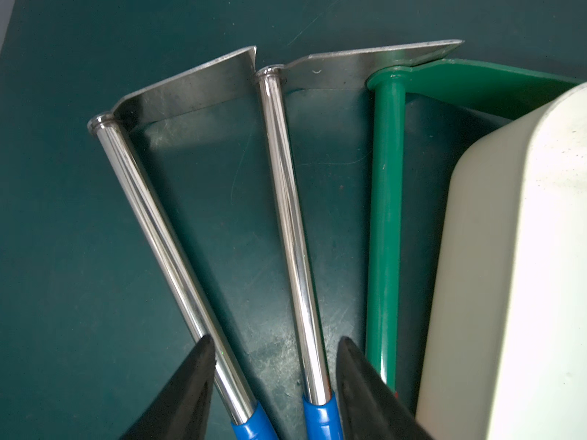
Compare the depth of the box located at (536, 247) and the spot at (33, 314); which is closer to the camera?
the box located at (536, 247)
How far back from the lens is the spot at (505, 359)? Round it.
14 cm
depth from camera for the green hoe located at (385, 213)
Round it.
19 cm
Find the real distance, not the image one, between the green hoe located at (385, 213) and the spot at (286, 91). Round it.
12 cm
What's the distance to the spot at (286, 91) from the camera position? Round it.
21 cm
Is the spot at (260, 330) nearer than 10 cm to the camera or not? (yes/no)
no
